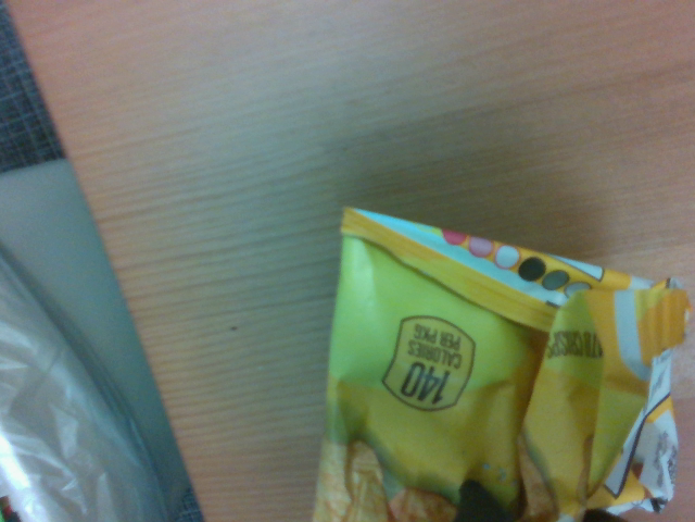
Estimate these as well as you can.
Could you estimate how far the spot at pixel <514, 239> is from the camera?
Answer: Around 147 millimeters
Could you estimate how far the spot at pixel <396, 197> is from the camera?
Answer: Around 148 millimeters
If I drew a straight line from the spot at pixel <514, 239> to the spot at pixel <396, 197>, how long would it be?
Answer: Around 28 millimeters
